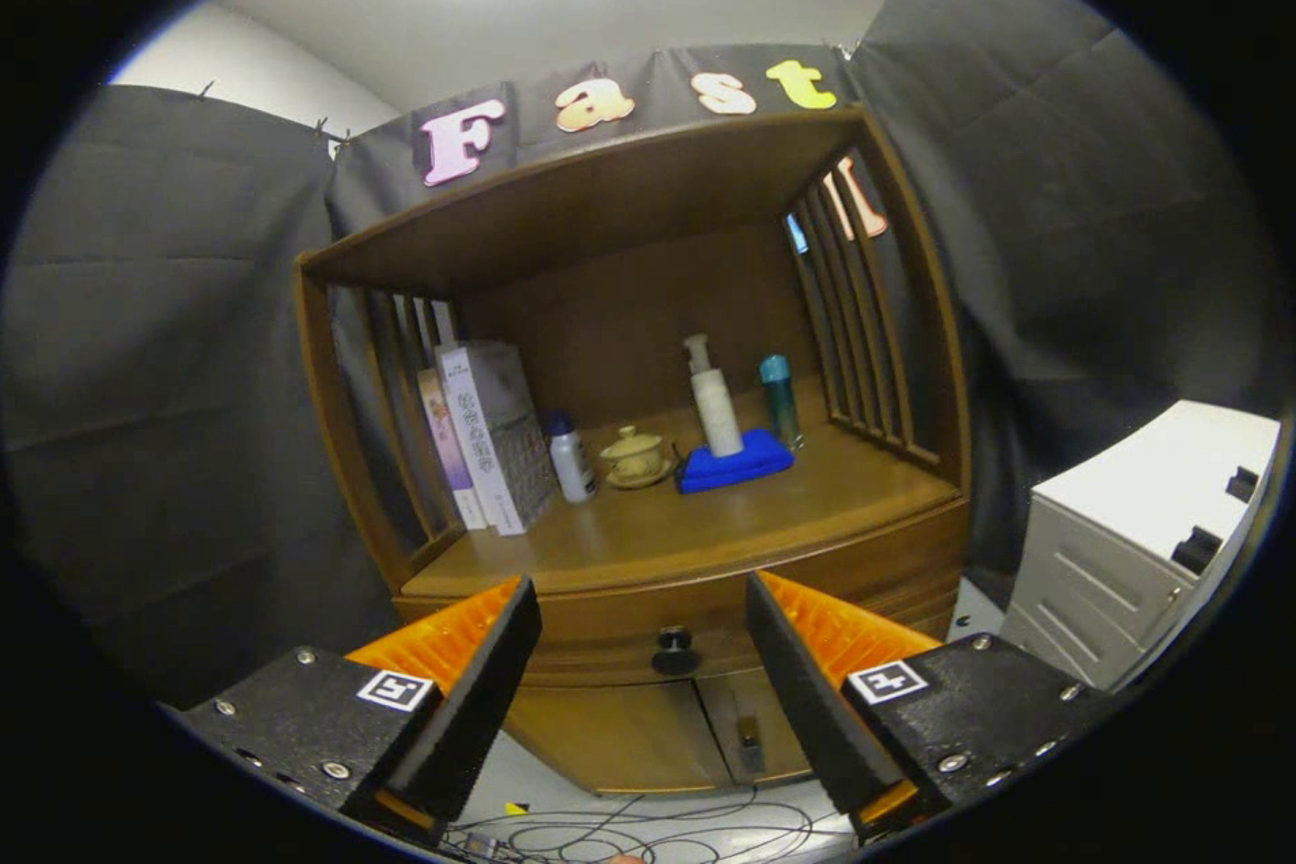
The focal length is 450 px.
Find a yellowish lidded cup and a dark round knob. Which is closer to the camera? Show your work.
Yellowish lidded cup: at (635, 458), depth ≈ 54.0 cm
Dark round knob: at (674, 651), depth ≈ 29.4 cm
Compare the depths: 29.4 < 54.0
Closer to the camera: dark round knob
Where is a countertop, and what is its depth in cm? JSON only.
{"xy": [692, 518], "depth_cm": 42.6}
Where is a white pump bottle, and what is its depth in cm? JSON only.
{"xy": [715, 397], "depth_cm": 56.2}
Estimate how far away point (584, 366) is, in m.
0.660
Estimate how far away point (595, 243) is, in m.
0.549
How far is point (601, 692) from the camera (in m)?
0.310
